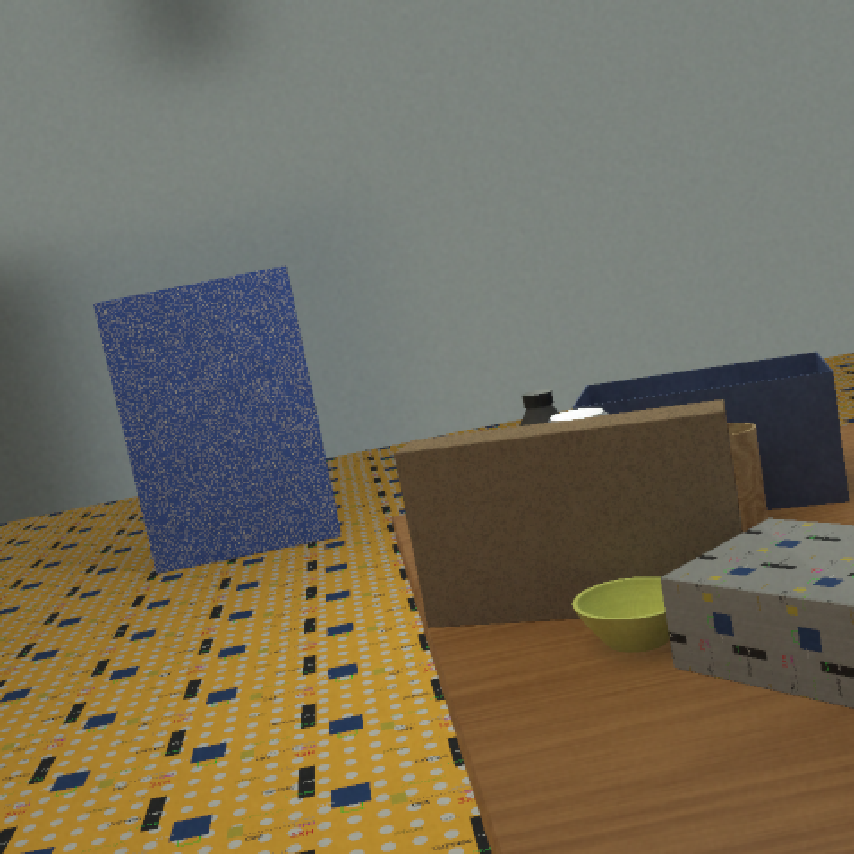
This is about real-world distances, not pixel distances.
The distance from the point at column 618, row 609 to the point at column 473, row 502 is 133 mm.
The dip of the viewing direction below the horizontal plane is 9 deg.
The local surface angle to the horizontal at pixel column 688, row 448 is 90 deg.
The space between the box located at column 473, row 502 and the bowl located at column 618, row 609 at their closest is 5 mm.
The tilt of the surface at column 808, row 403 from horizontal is 90 deg.
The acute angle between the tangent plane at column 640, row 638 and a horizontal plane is 56 deg.
